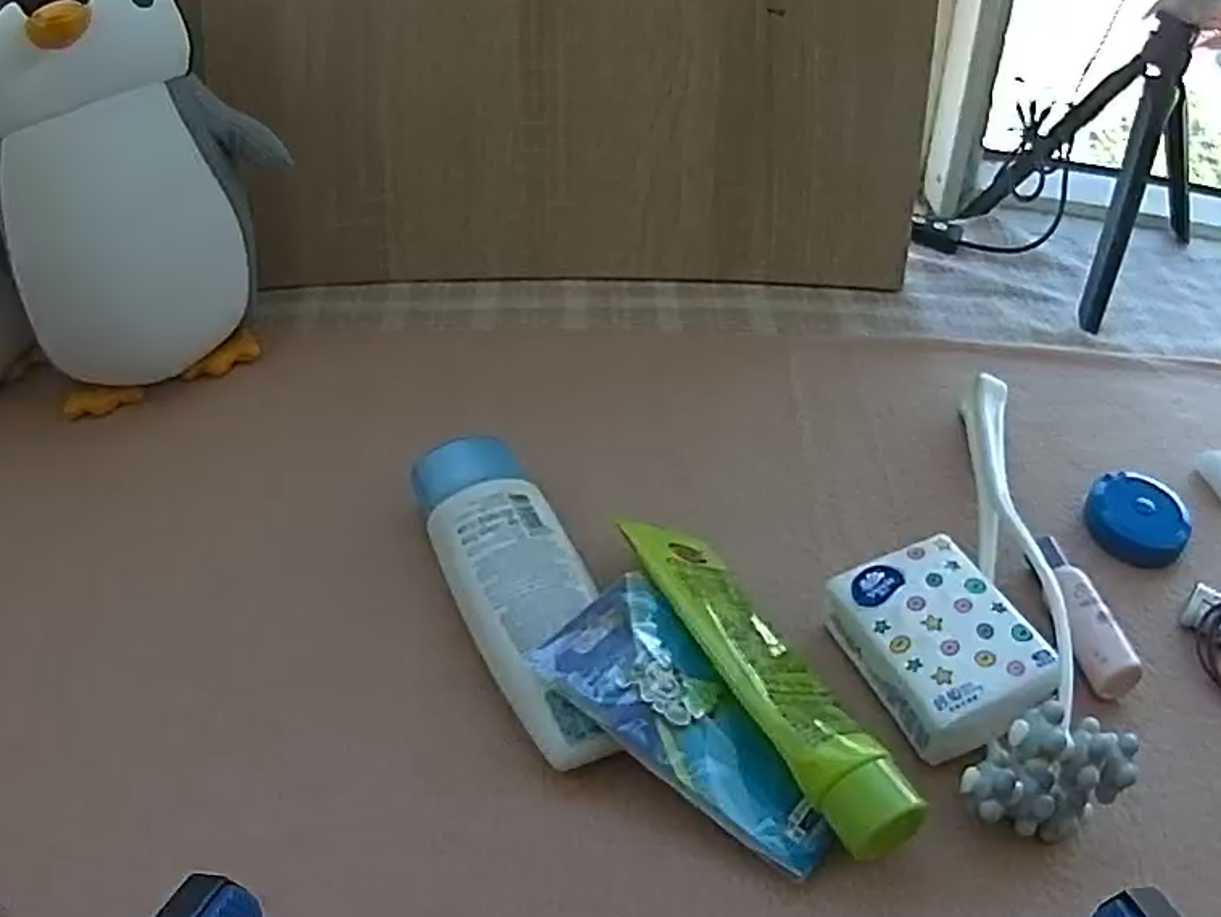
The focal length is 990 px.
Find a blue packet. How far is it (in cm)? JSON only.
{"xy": [622, 661], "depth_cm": 31.8}
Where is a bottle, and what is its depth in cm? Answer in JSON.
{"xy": [514, 574], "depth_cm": 33.8}
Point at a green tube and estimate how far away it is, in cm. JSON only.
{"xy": [836, 763], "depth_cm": 28.9}
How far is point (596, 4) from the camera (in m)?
0.431
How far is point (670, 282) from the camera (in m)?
0.526
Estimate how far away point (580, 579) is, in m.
0.347
